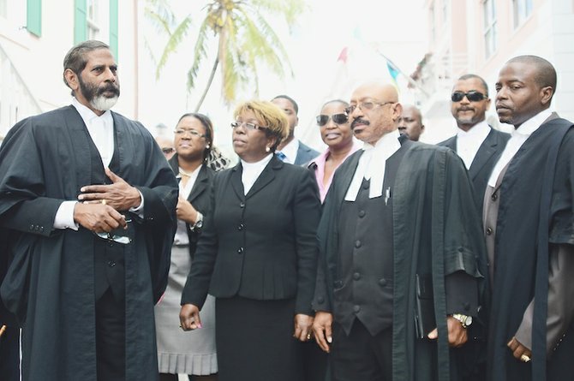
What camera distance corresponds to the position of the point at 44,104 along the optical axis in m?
11.8

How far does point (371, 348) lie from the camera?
4254 mm

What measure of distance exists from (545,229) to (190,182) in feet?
9.90

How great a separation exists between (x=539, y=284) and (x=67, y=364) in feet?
8.55

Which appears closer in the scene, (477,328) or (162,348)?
(477,328)

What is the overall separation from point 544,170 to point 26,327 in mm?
3024

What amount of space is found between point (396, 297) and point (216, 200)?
1.76 m

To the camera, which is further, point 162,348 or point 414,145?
point 162,348

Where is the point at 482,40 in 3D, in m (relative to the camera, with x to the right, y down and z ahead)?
(6.01, -4.60, 21.88)

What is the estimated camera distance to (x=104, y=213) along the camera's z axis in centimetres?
389

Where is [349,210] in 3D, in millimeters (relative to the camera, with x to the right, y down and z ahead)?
(399, 125, 4512)

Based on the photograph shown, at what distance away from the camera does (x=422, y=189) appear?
13.9ft

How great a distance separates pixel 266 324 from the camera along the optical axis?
16.1 feet

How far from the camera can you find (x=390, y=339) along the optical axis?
13.6 ft

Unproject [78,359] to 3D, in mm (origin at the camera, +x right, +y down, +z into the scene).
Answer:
(-1151, 932, 3932)

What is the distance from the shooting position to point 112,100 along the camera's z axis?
4281mm

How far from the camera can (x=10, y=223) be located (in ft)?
13.1

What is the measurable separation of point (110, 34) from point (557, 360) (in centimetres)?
1284

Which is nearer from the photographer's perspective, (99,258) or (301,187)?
(99,258)

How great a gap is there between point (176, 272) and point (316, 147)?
35.9 meters

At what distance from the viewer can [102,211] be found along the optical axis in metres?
3.89
